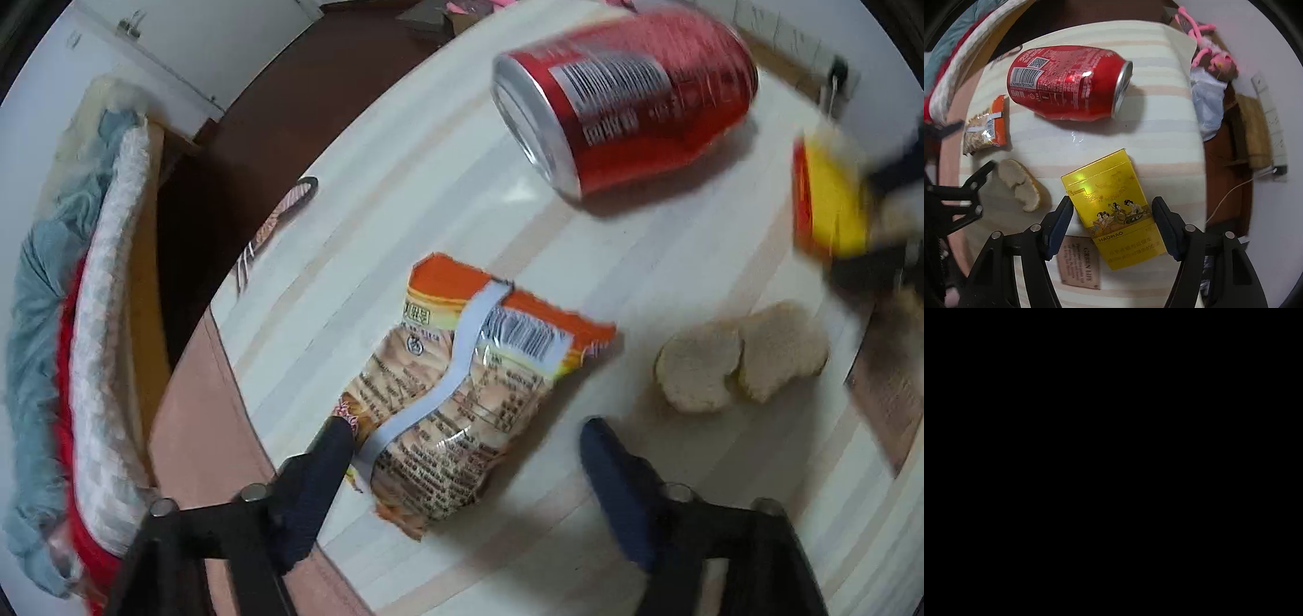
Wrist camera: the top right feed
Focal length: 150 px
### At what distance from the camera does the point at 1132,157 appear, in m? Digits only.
0.12

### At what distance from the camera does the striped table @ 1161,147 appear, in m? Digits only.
0.12

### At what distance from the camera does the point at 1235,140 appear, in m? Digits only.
0.43

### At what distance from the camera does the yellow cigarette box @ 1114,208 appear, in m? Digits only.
0.11

